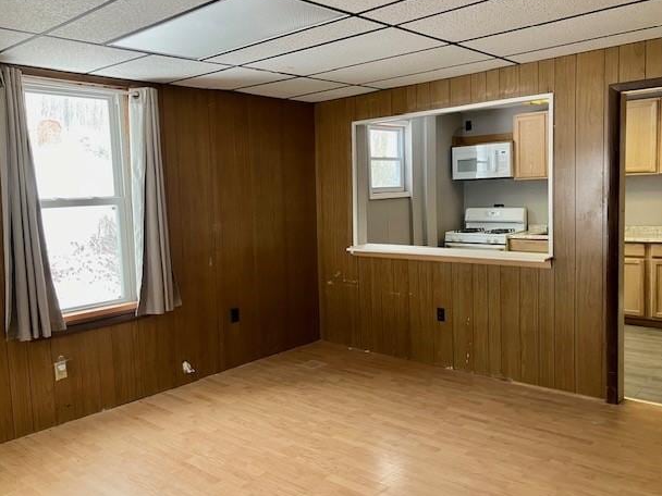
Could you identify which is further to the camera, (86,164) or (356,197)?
(356,197)

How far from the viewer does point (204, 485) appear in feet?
9.38

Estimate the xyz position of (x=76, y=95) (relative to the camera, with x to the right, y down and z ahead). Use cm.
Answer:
(-166, -100, 376)

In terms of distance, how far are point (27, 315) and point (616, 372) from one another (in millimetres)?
3667

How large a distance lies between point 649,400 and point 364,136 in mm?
2993

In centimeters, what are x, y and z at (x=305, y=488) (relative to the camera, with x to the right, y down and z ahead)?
(-12, 117, 279)

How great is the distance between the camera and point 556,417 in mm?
3555

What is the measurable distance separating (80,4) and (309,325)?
11.9 ft

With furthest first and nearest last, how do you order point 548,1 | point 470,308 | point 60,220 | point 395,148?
point 395,148 > point 470,308 > point 60,220 > point 548,1

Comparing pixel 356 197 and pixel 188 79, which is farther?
pixel 356 197

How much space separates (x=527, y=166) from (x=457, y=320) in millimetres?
2510

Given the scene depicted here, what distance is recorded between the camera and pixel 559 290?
3.90 metres

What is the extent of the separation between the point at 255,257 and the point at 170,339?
1.01 meters

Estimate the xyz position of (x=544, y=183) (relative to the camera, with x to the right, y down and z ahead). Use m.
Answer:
(2.38, -0.72, 6.42)

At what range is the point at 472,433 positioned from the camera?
3365 mm

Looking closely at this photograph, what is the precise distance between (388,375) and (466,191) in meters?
3.37

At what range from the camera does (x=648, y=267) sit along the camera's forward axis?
18.0ft

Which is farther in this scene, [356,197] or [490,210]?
[490,210]

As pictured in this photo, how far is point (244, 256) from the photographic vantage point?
4800 millimetres

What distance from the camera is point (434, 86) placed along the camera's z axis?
4.42 meters

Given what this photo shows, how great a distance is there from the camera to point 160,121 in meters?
4.14

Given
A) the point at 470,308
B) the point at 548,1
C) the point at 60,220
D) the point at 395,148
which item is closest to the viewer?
the point at 548,1

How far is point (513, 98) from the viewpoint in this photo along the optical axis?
13.1ft
